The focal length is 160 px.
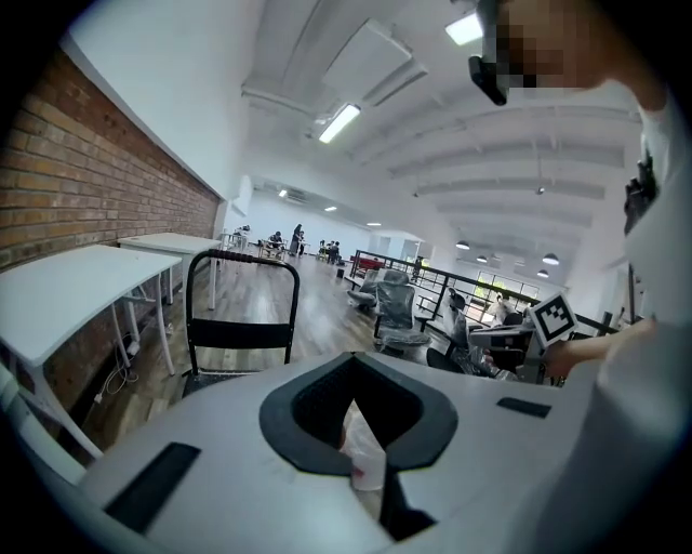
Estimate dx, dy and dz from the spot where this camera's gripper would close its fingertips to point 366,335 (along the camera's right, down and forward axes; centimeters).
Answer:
(20.6, 70.4, 180.5)

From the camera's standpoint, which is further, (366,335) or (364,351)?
(366,335)

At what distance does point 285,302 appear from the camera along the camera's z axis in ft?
7.437

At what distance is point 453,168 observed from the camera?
3105 mm

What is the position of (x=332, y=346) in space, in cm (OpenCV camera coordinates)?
(-15.8, 72.0, 153.0)

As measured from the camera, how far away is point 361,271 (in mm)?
4886

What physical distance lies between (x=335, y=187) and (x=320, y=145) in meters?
1.118

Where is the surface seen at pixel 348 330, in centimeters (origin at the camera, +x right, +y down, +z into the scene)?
(0.3, 69.3, 193.6)

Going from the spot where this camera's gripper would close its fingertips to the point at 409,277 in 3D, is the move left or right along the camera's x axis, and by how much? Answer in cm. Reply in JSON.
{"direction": "right", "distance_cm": 78.8}

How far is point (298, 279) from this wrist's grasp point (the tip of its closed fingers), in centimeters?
71.8

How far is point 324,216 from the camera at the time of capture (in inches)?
206.04

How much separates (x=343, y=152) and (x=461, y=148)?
2.695 metres

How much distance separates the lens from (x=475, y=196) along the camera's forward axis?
3736mm

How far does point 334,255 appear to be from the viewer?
5.084m

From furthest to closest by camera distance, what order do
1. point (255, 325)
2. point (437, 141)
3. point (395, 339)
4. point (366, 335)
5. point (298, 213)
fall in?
point (298, 213) > point (437, 141) > point (366, 335) > point (395, 339) > point (255, 325)

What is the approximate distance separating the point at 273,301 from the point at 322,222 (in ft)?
12.253

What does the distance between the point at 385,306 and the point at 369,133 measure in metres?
3.310

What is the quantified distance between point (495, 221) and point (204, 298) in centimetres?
758.1

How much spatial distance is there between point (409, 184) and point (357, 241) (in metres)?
2.573

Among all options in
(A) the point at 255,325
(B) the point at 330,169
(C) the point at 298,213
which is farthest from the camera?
(C) the point at 298,213

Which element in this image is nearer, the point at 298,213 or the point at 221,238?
the point at 221,238

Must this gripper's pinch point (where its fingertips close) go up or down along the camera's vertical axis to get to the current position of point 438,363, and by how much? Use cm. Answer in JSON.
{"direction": "down", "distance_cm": 71.0}

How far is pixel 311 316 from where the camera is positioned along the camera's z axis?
2.053 m

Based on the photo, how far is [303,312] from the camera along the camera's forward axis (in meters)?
2.121

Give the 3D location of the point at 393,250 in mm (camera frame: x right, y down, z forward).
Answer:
(1482, -790, 5289)

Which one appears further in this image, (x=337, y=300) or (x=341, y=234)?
(x=341, y=234)

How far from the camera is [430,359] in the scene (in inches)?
49.27
